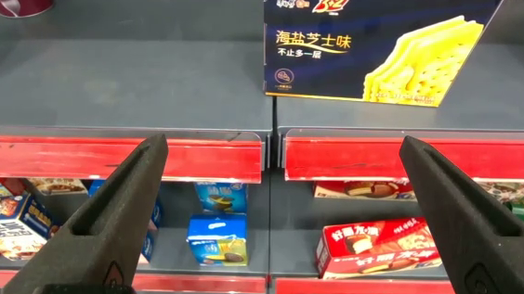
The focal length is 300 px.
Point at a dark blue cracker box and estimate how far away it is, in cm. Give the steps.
Pixel: (223, 196)
Edges: (199, 197), (246, 197)
Size in the image = 246 - 199 = 47 px
Actual size ≈ 9.7 cm
Depth = focal length × actual size / size in the image = 300 × 9.7 / 47 = 61.9 cm
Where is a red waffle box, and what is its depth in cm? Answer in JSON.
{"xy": [365, 248], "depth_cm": 50.4}
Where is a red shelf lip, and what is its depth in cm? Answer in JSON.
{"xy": [6, 157], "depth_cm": 26.8}
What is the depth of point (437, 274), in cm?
57.1
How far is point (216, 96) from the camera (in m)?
0.288
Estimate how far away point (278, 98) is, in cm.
28.2
